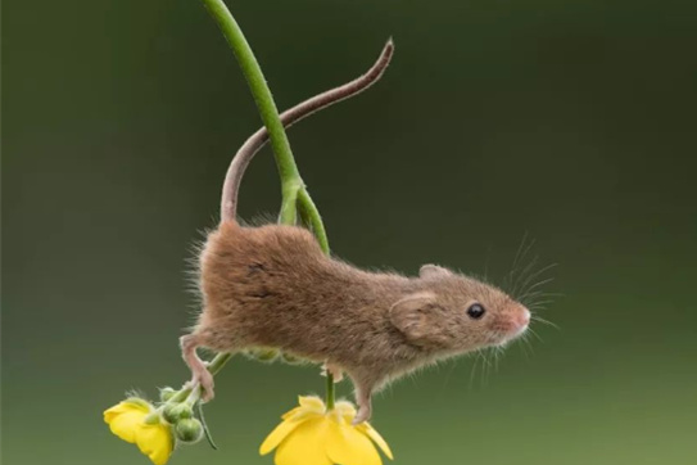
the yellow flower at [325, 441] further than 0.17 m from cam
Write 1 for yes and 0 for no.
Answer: 1
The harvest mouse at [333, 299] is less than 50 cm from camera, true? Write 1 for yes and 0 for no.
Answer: 1
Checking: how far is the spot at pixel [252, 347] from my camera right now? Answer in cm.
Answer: Roughly 33.4 cm from the viewpoint.
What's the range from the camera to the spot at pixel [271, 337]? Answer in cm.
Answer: It's 33.6 cm away.
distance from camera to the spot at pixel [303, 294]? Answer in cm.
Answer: I'd say 33.9 cm.
